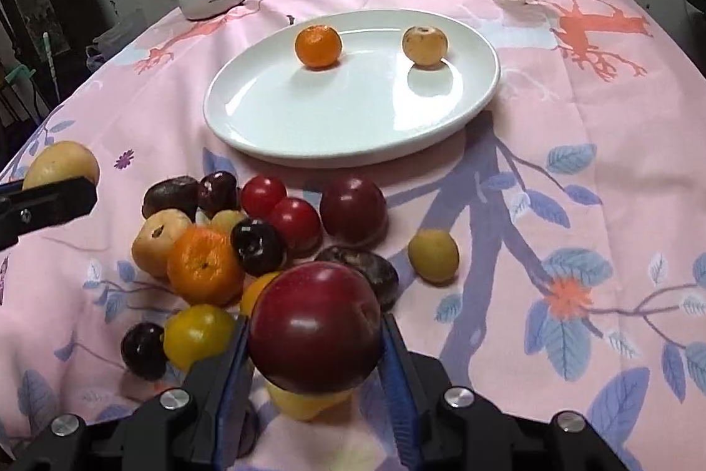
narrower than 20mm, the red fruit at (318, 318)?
no
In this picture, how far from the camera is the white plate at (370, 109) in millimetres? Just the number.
299
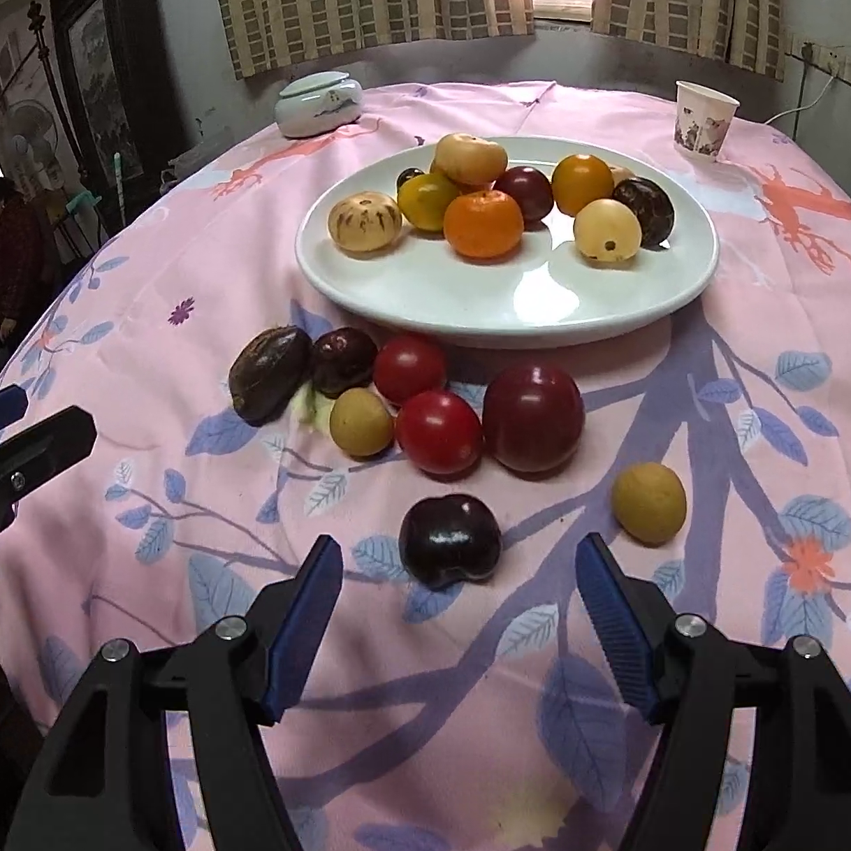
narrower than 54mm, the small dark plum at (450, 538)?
yes
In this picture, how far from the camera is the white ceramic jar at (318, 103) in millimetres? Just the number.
444
